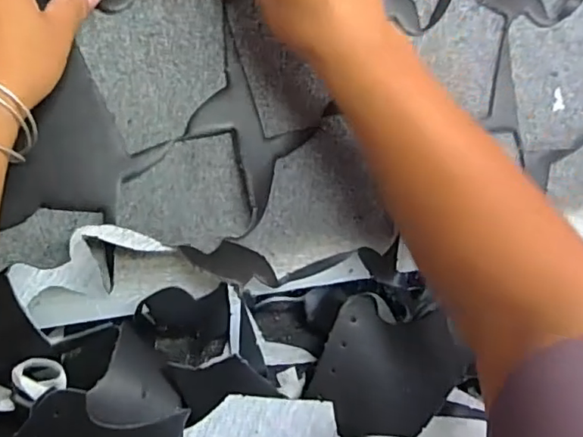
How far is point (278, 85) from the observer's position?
42.3 cm

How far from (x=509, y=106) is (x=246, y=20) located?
215 mm

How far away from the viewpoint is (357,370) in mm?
419

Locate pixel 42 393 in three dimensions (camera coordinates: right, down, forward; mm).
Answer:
(-158, 111, 329)

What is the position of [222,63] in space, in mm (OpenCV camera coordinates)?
(-52, -111, 414)

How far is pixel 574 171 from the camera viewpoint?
0.485 m

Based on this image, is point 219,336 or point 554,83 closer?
point 219,336

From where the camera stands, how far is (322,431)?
40.7 cm

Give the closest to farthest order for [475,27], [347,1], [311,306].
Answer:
[347,1], [311,306], [475,27]

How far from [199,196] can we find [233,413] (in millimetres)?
159

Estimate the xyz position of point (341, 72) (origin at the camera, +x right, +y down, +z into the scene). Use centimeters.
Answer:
(2.8, -8.8, 35.6)

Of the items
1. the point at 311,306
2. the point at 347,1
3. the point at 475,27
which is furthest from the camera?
the point at 475,27

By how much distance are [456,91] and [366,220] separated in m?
0.126

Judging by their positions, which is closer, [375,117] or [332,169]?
[375,117]

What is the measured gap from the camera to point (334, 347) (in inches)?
16.50

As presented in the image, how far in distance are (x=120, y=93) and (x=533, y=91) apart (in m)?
0.321

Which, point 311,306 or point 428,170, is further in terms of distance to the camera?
point 311,306

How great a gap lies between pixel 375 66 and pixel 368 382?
22.3cm

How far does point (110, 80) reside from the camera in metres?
0.387

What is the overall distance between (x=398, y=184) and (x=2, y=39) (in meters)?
0.250

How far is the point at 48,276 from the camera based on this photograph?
35.5 centimetres

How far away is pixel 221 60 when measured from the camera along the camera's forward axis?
41.4 cm

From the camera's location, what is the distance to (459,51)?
0.465 metres
